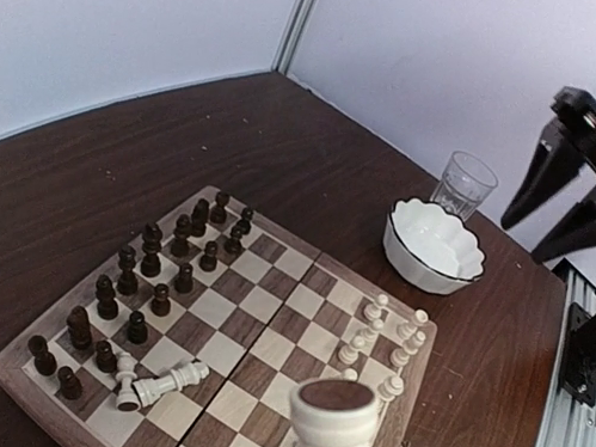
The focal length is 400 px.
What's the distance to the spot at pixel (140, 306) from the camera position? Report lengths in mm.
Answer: 298 mm.
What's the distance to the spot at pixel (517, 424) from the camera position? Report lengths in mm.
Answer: 347 mm.
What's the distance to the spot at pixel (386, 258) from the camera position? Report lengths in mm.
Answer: 477 mm.
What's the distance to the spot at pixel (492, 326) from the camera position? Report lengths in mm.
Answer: 447 mm.
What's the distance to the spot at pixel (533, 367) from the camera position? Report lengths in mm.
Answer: 416 mm.
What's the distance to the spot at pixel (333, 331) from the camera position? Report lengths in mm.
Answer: 341 mm.
